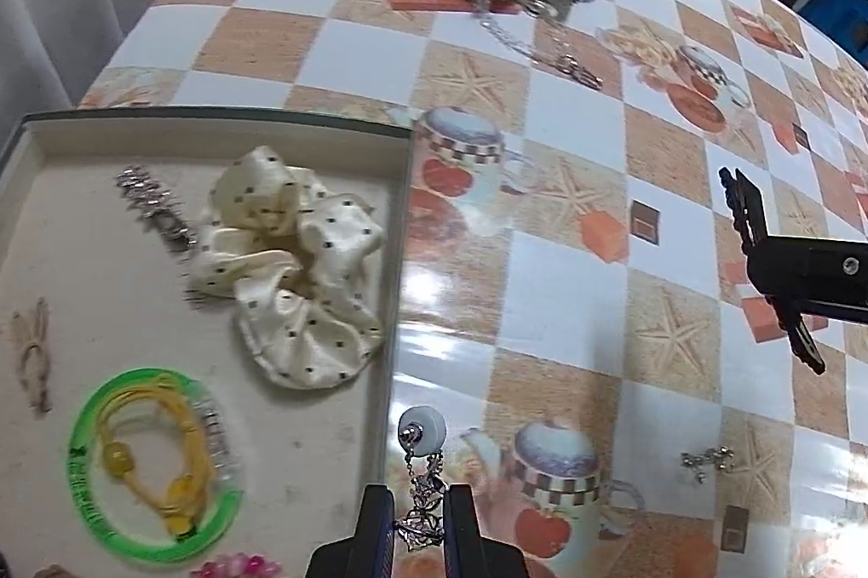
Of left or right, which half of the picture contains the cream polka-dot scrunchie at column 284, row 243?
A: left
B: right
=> A: left
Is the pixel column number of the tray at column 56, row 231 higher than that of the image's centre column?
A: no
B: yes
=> A: no
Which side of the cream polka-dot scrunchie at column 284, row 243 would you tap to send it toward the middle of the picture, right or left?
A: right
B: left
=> B: left
